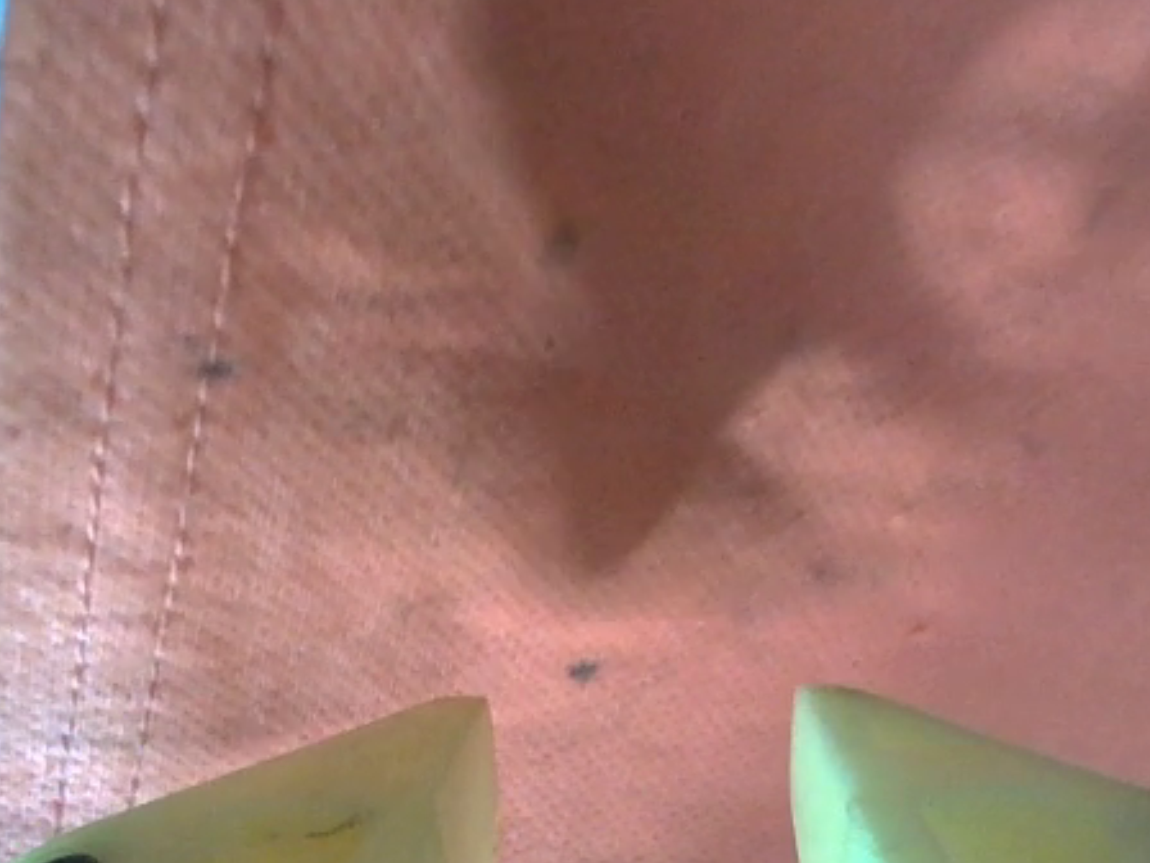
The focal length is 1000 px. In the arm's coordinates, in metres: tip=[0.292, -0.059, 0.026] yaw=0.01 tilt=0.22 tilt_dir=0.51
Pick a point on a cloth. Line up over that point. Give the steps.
Cloth: at (643, 247)
Spot straight below the gripper: (619, 662)
Offset right in the picture ≈ 0.003 m
Offset up in the picture ≈ 0.044 m
Picture right, in the arm's axes = (cos(yaw), sin(yaw)) = (cos(0.01), sin(0.01)) = (1.000, 0.010)
Picture up, in the arm's axes = (-sin(yaw), cos(yaw)) = (-0.010, 1.000)
Move = offset right × picture right + offset up × picture up = 0.003 × (1.000, 0.010) + 0.044 × (-0.010, 1.000) = (0.003, 0.044) m
Target = tip + move = (0.292, -0.059) + (0.003, 0.044) = (0.295, -0.015) m
Distance to move = √(0.003² + 0.044²) = 0.044 m
Already lined up (within 0.02 m)? 0.044 ≥ 0.02, so no
